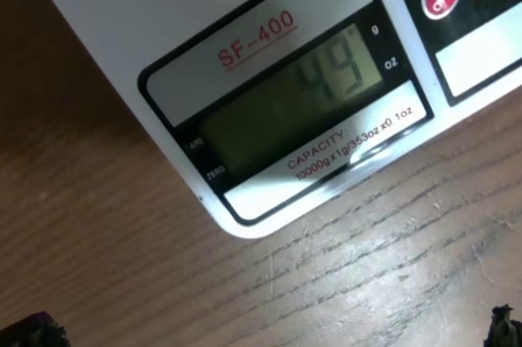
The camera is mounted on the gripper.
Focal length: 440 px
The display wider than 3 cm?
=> no
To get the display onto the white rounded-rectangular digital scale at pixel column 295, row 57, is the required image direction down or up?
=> up
